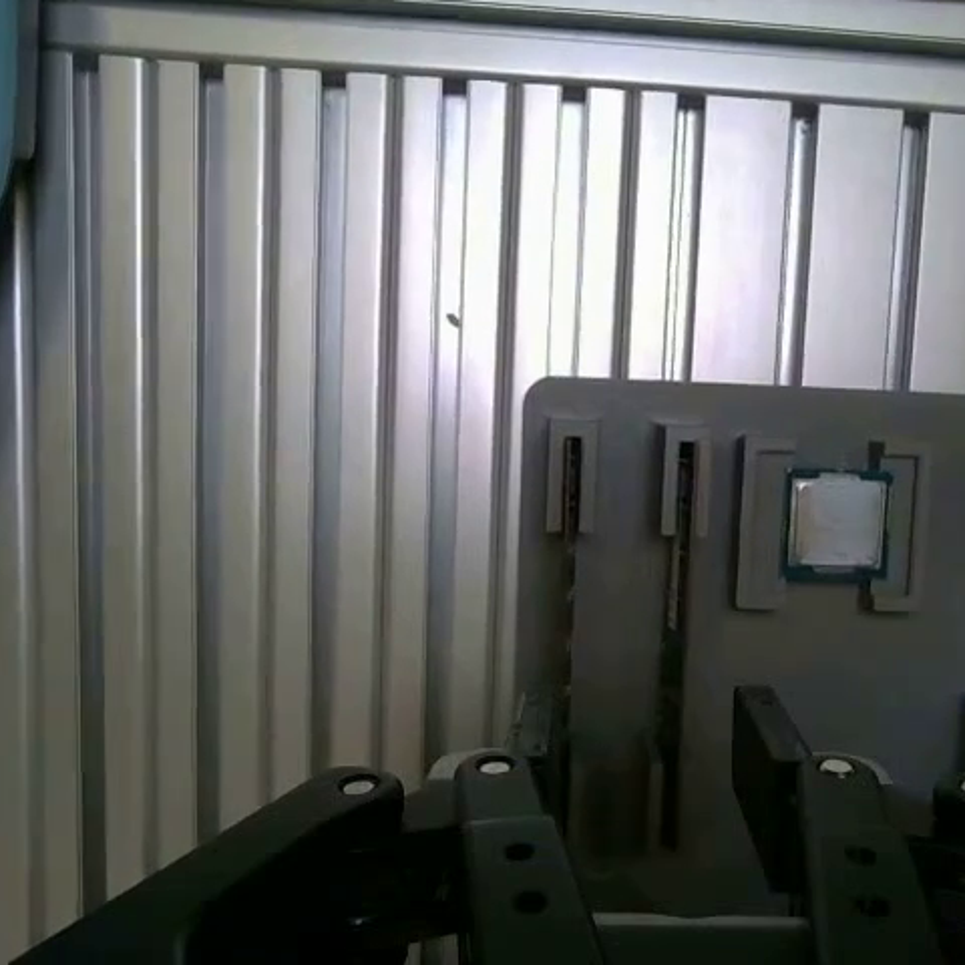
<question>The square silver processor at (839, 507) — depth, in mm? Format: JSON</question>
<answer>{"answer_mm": 263}</answer>
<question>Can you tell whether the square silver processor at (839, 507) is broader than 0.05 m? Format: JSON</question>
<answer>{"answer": false}</answer>
